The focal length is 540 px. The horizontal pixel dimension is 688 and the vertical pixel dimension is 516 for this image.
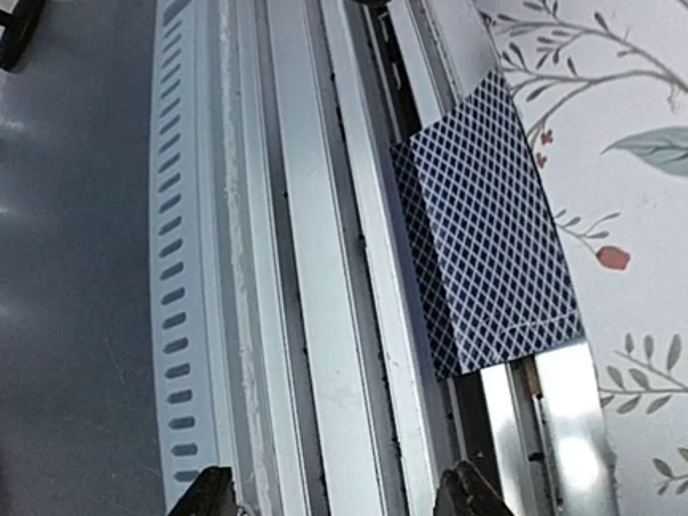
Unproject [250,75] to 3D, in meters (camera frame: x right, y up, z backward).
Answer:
(-0.040, 0.079, -0.224)

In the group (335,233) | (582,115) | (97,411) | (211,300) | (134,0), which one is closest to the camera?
(582,115)

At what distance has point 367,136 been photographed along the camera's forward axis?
0.18 meters

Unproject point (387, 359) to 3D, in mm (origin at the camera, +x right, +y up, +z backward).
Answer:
(13, -30, -159)

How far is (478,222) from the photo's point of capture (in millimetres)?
165

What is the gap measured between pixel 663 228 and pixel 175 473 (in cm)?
19.7

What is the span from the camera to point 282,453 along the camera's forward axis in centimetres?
17.5

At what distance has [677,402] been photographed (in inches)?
4.26

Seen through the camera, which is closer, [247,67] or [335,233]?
[335,233]

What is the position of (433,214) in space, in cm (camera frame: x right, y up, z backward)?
(3.0, 1.4, -17.6)

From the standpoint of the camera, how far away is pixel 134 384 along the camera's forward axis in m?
0.23

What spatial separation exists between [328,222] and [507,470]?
0.323 feet

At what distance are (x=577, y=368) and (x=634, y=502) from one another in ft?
0.14

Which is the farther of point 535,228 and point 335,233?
point 335,233

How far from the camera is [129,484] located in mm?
225

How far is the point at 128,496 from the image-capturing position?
225 mm

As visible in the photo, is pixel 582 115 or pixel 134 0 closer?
pixel 582 115

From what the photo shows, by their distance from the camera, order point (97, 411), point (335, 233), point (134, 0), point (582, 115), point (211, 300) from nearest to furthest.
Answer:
point (582, 115)
point (335, 233)
point (211, 300)
point (97, 411)
point (134, 0)

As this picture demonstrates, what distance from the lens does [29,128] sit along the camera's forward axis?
1.368ft

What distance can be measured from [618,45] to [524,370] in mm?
98

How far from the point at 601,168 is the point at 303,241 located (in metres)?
0.10

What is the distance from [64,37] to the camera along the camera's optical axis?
41.4 centimetres

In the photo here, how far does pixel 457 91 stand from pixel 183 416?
162mm
